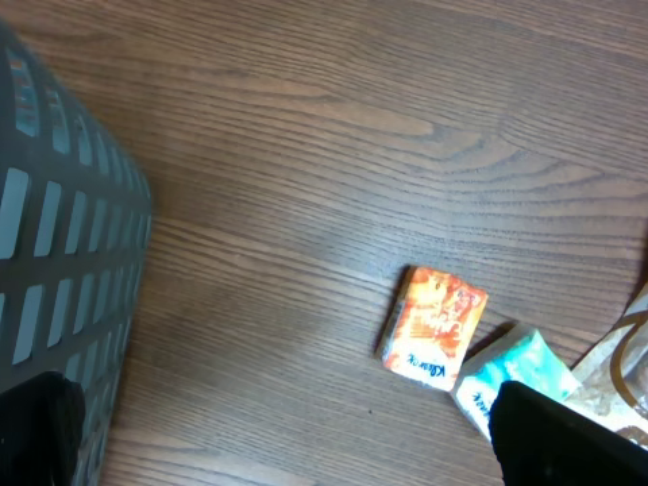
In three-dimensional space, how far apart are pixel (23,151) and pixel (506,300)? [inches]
12.8
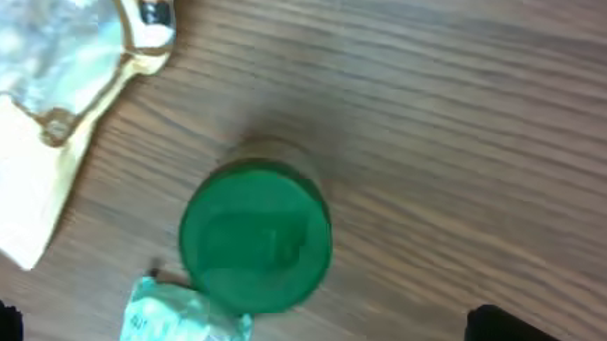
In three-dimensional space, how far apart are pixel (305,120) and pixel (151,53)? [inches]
3.7
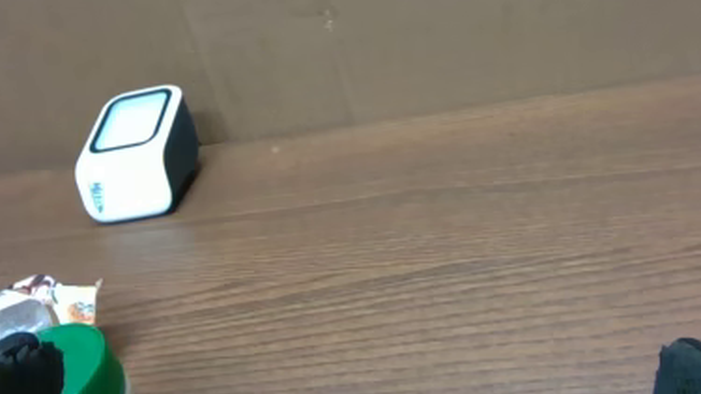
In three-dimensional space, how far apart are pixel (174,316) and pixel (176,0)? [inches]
13.6
